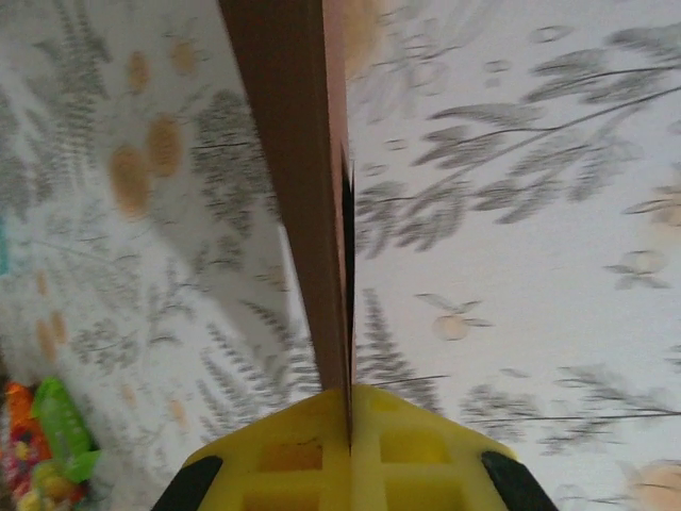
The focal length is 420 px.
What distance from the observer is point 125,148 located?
21.9cm

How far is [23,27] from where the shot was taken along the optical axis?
0.871 ft

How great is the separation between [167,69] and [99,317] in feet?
0.577

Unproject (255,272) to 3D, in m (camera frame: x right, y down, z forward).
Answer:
(-0.037, 0.007, 0.175)

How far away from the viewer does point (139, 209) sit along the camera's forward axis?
221 millimetres

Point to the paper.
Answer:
[303,192]

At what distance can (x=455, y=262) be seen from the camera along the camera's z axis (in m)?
0.122

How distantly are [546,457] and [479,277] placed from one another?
54 mm

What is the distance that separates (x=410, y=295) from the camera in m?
0.133

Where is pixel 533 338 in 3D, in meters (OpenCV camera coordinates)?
(0.052, 0.022, 0.113)

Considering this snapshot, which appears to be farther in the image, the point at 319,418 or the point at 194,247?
the point at 194,247

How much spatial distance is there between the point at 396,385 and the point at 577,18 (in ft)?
0.380

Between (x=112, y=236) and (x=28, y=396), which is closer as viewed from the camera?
(x=112, y=236)

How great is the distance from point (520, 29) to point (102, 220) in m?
0.243

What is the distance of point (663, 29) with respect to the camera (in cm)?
8.6

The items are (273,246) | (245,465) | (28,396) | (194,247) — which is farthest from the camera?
(28,396)

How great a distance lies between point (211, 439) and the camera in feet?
0.720

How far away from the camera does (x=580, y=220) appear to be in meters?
0.101
